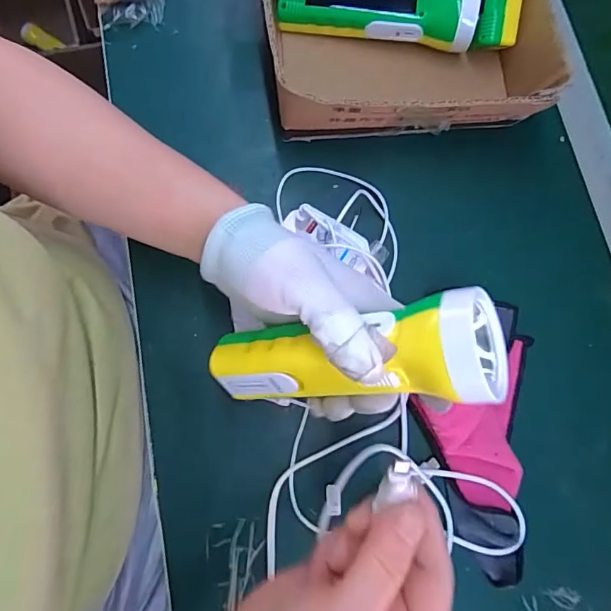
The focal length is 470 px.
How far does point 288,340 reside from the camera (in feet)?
0.894

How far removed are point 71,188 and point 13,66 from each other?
0.083m

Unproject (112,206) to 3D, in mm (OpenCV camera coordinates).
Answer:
(-123, -63, 288)

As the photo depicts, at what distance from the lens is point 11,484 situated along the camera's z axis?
22.5 cm

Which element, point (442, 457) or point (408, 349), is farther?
point (442, 457)

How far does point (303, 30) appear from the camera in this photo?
39.0 centimetres

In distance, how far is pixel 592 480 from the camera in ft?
1.255

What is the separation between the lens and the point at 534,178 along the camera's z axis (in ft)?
1.364

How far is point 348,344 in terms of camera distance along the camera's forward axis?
8.81 inches

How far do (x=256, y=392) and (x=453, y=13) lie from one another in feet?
1.108

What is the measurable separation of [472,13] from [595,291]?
0.837 feet

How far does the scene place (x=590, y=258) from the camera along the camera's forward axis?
41.3 centimetres

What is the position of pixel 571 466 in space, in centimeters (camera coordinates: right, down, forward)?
(20.2, 11.9, 38.8)

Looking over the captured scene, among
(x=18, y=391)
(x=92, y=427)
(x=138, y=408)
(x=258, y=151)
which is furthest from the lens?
(x=258, y=151)

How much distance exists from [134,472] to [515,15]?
47.5 cm

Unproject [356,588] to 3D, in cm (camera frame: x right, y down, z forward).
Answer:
(2.2, 12.5, 23.2)

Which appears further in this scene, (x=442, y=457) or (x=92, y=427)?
(x=442, y=457)

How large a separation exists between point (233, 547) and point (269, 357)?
170mm

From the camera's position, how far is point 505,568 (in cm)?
36.3

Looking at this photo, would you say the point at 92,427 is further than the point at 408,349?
Yes

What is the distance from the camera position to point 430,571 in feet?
0.805

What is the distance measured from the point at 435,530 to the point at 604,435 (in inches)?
8.65

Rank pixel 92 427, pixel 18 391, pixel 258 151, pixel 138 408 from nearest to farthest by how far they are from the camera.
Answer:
1. pixel 18 391
2. pixel 92 427
3. pixel 138 408
4. pixel 258 151
